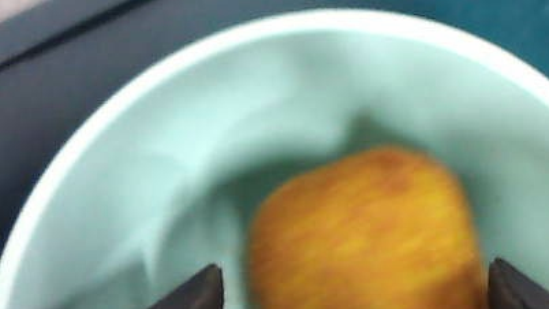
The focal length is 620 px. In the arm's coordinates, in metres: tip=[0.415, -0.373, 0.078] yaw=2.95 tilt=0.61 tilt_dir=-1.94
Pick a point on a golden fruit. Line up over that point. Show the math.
Golden fruit: at (373, 301)
Spot straight below the gripper: (363, 280)
Gap right in the image ~ 0.001 m
Gap up in the image ~ -0.004 m
Image right, in the arm's axes = (cos(yaw), sin(yaw)) = (cos(2.95), sin(2.95)) = (-0.982, 0.190)
Image up, in the arm's axes = (-sin(yaw), cos(yaw)) = (-0.190, -0.982)
Move = gap right * image right + gap up * image up = 0.001 * (-0.982, 0.190) + (-0.004) * (-0.190, -0.982) = (0.000, 0.004) m
Target = tip + move = (0.415, -0.373) + (0.000, 0.004) = (0.415, -0.369) m
Length of the move = sqrt(0.000**2 + 0.004**2) = 0.004 m
Lined up to begin with (within 0.02 m)? 0.004 < 0.02, so yes
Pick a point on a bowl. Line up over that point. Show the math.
Bowl: at (321, 96)
Spot straight below the gripper: (363, 280)
Gap right in the image ~ -0.008 m
Gap up in the image ~ 0.042 m
Image right, in the arm's axes = (cos(yaw), sin(yaw)) = (cos(2.95), sin(2.95)) = (-0.982, 0.190)
Image up, in the arm's axes = (-sin(yaw), cos(yaw)) = (-0.190, -0.982)
Move = gap right * image right + gap up * image up = -0.008 * (-0.982, 0.190) + 0.042 * (-0.190, -0.982) = (0.000, -0.043) m
Target = tip + move = (0.415, -0.373) + (0.000, -0.043) = (0.415, -0.416) m
Length of the move = sqrt(0.000**2 + (-0.043)**2) = 0.043 m
Lined up to begin with (within 0.02 m)? 0.043 >= 0.02, so no
